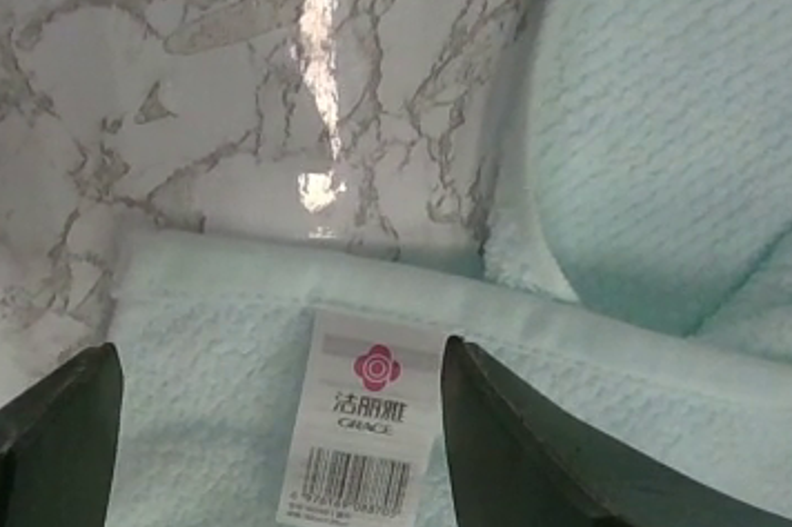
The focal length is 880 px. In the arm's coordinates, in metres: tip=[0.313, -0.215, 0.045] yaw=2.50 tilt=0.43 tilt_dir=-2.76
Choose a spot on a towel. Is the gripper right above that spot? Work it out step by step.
Towel: pixel (746, 163)
Going straight down, the gripper lands at: (238, 266)
Error right in the image ≈ 0.117 m
Error up in the image ≈ 0.011 m
Image right, in the arm's axes = (cos(yaw), sin(yaw)) = (cos(2.50), sin(2.50)) = (-0.801, 0.598)
Image up, in the arm's axes = (-sin(yaw), cos(yaw)) = (-0.598, -0.801)
Move = error right · image right + error up · image up = 0.117 · (-0.801, 0.598) + 0.011 · (-0.598, -0.801) = (-0.100, 0.061) m
Target = tip + move = (0.313, -0.215) + (-0.100, 0.061) = (0.213, -0.154) m
Length of the move = √((-0.100)² + 0.061²) = 0.117 m
Lined up (within 0.02 m)? 0.117 ≥ 0.02, so no
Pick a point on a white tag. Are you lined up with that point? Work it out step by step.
White tag: pixel (370, 408)
Going straight down, the gripper lands at: (238, 266)
Error right in the image ≈ 0.025 m
Error up in the image ≈ -0.030 m
Image right, in the arm's axes = (cos(yaw), sin(yaw)) = (cos(2.50), sin(2.50)) = (-0.801, 0.598)
Image up, in the arm's axes = (-sin(yaw), cos(yaw)) = (-0.598, -0.801)
Move = error right · image right + error up · image up = 0.025 · (-0.801, 0.598) + (-0.030) · (-0.598, -0.801) = (-0.002, 0.039) m
Target = tip + move = (0.313, -0.215) + (-0.002, 0.039) = (0.311, -0.176) m
Length of the move = √((-0.002)² + 0.039²) = 0.039 m
Lined up (within 0.02 m)? 0.039 ≥ 0.02, so no
